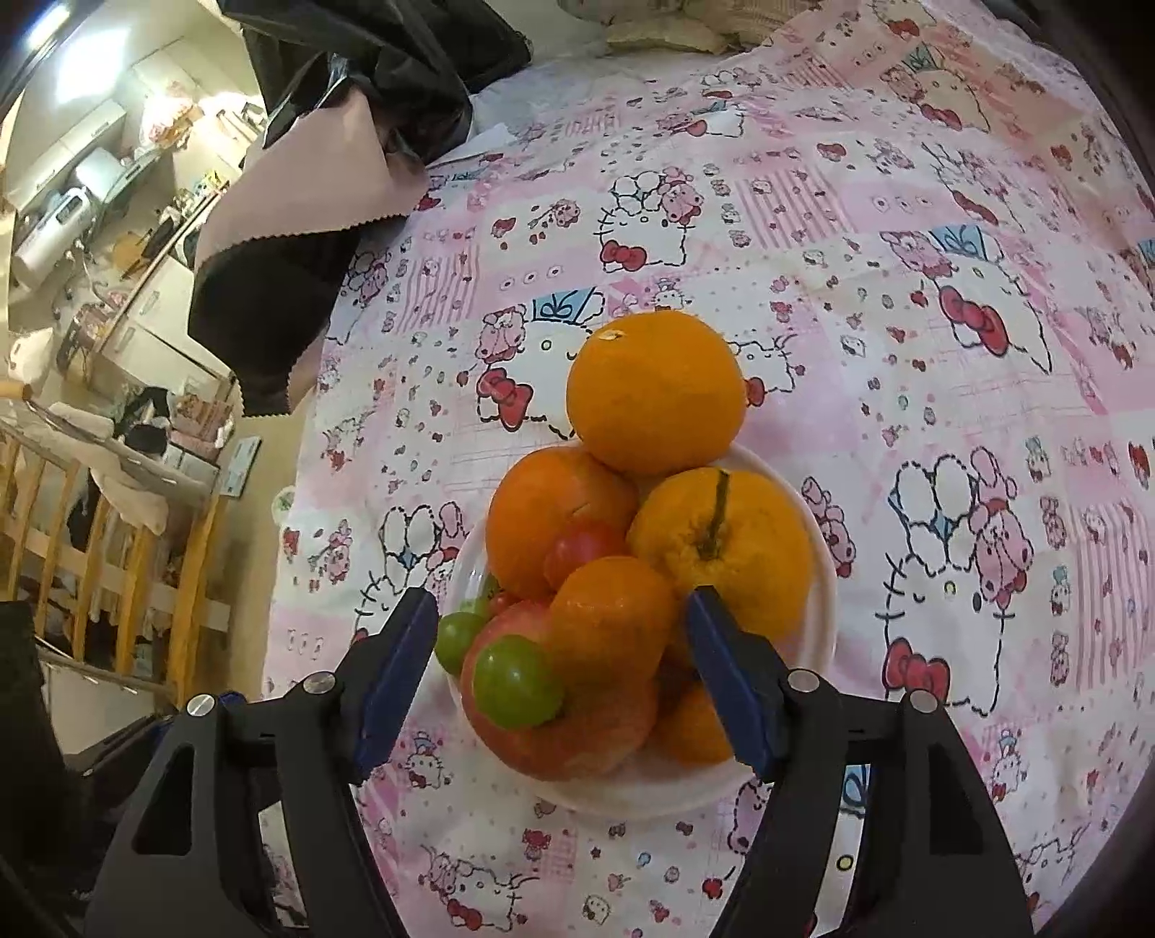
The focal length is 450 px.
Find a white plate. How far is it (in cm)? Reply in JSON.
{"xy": [647, 786], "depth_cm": 16.2}
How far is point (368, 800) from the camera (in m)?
0.216
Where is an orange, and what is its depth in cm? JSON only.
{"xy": [655, 392], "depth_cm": 17.1}
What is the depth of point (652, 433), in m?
0.175
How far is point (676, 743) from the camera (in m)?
0.151
